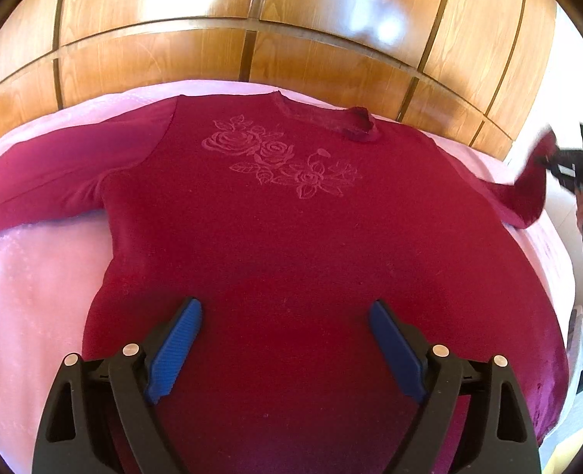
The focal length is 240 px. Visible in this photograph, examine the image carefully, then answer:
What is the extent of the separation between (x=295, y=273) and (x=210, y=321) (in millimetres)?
51

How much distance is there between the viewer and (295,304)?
0.115 m

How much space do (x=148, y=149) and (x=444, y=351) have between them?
0.226 meters

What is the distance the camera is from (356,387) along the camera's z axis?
0.090m

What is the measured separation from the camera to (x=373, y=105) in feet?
1.529

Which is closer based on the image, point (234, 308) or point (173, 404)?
point (173, 404)

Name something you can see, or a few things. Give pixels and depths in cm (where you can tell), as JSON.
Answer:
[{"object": "wooden panelled headboard", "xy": [287, 51], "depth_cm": 33.6}, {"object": "pink bed cover", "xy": [32, 283]}]

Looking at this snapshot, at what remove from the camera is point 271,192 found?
0.160 meters

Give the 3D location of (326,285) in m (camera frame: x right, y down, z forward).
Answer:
(0.019, 0.026, 0.125)

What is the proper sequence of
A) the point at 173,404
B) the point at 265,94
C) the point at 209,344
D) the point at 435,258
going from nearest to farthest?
the point at 173,404 → the point at 209,344 → the point at 435,258 → the point at 265,94

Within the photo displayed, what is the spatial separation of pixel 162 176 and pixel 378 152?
208mm

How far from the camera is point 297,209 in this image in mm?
155

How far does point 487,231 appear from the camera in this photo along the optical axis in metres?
0.193

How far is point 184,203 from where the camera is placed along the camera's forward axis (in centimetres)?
13.7

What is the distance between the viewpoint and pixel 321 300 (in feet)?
0.390

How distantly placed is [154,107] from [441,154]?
0.382m

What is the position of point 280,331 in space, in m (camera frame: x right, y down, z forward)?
(-0.005, 0.044, 0.104)

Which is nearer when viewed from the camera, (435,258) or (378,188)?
(435,258)
